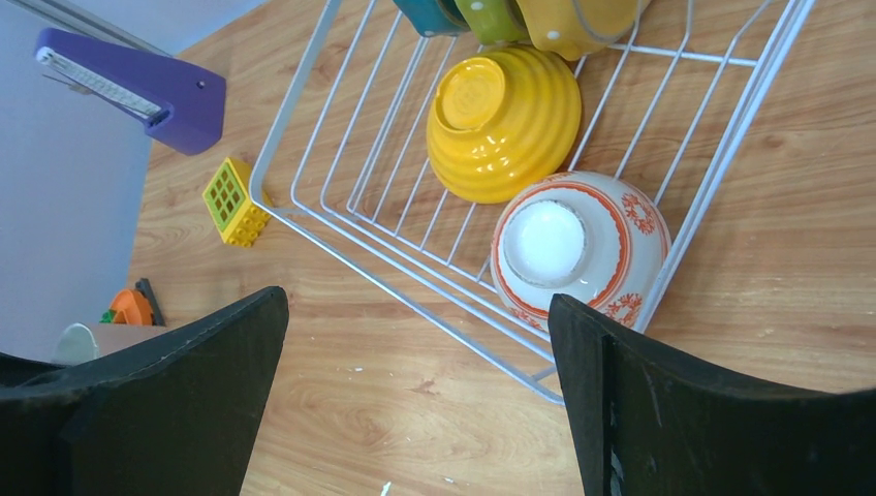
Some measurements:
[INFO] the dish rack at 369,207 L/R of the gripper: left
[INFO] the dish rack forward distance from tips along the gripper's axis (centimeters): 22.8
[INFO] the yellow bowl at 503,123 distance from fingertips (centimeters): 18.1
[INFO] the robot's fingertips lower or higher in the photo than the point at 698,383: higher
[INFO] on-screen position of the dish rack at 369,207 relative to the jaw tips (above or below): above
